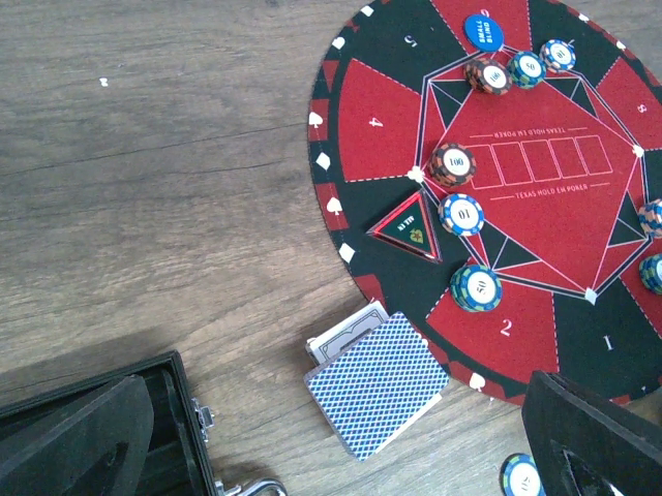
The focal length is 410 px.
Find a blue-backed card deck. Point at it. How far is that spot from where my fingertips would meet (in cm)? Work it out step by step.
Where the fingertips would meet: at (337, 399), depth ≈ 9.5 cm
Blue-backed card deck: at (387, 379), depth ≈ 28.0 cm
Forward = object depth - fingertip depth = 28.0 - 9.5 = 18.5 cm
Right of the fingertips ≈ 3.5 cm
Down from the fingertips ≈ 5.4 cm
Total distance = √(forward² + right² + down²) = √(18.5² + 3.5² + 5.4²) = 19.6 cm
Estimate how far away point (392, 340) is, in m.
0.29
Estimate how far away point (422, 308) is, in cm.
34.0
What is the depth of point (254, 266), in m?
0.32
